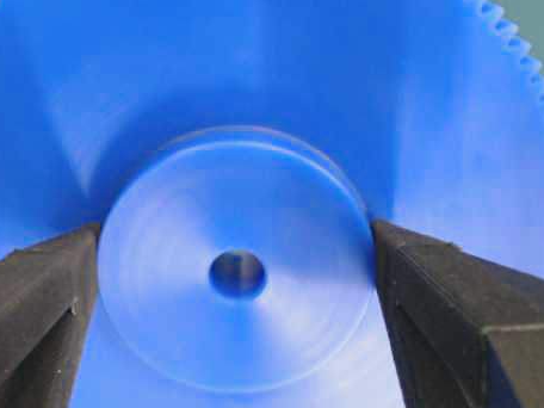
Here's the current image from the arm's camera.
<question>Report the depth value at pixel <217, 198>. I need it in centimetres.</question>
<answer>16.2 cm</answer>
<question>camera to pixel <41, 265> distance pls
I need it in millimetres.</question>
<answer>132 mm</answer>
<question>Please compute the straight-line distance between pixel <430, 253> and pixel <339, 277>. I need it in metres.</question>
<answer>0.035 m</answer>
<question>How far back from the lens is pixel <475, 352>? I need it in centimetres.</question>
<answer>10.3 cm</answer>
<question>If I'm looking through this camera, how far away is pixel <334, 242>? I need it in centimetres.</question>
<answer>16.5 cm</answer>
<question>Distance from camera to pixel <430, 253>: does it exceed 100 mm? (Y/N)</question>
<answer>Y</answer>
